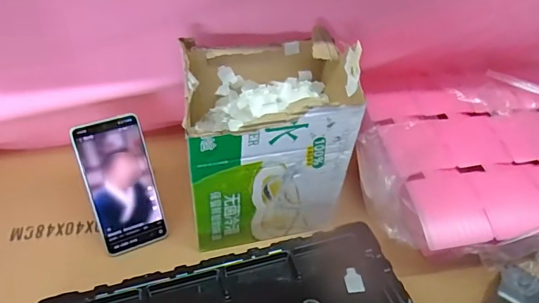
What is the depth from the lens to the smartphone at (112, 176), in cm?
53.7
